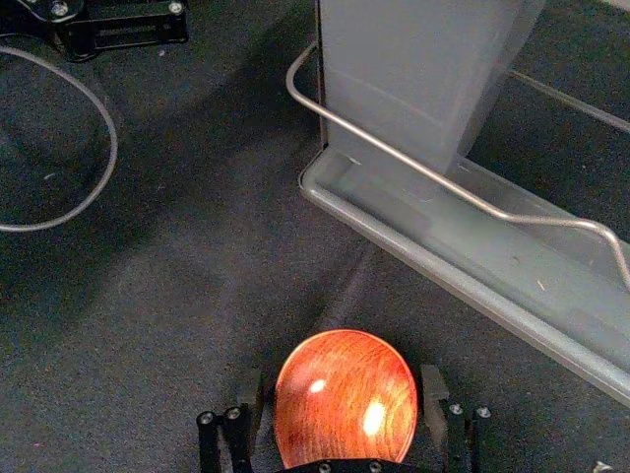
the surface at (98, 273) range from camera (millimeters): 219
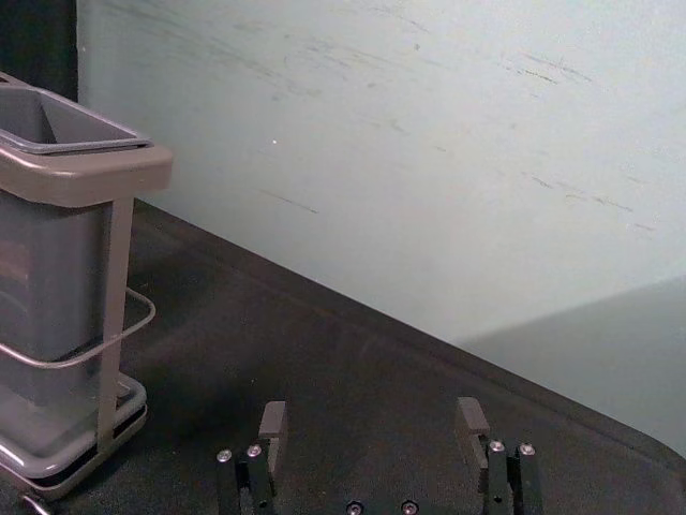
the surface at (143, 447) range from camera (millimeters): 233
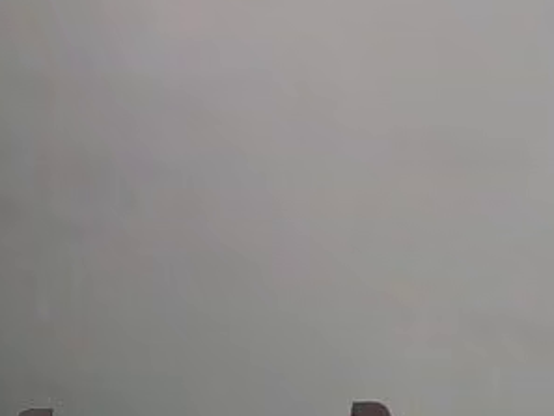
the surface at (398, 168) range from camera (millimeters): 673
